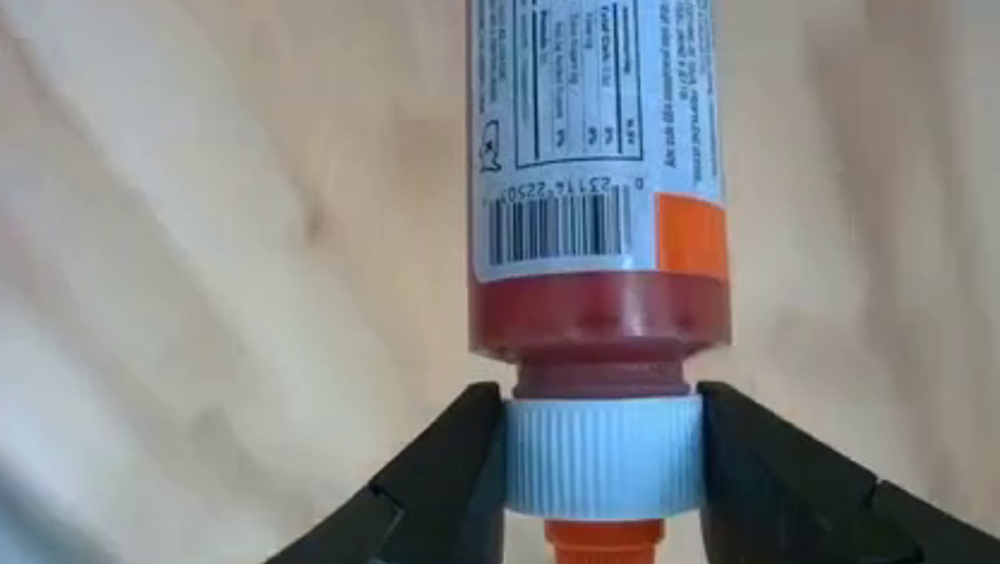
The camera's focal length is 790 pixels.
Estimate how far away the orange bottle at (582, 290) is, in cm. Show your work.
Physical span ≈ 3.2 cm
Edge pixels: (468, 292), (727, 289)
Apparent span = √((727 - 468)² + (292 - 289)²) = 259 px
Distance = focal length × physical span / apparent span = 790 × 3.2 / 259 = 9.8 cm
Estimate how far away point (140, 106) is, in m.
0.191
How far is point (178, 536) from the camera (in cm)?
30.9
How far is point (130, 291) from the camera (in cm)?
23.0
